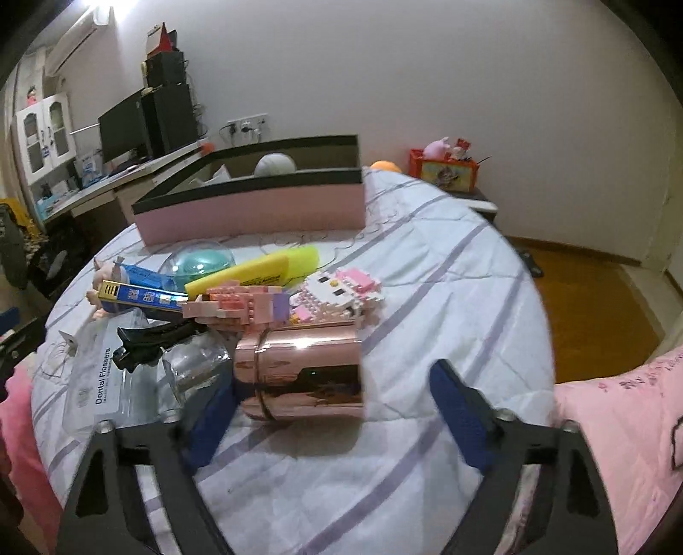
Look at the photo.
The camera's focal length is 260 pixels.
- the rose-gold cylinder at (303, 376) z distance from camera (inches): 3.9
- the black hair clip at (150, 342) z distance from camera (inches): 4.3
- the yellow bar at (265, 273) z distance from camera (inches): 7.0
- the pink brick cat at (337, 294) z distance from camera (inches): 5.7
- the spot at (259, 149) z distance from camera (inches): 15.9
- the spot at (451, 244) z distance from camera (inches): 8.5
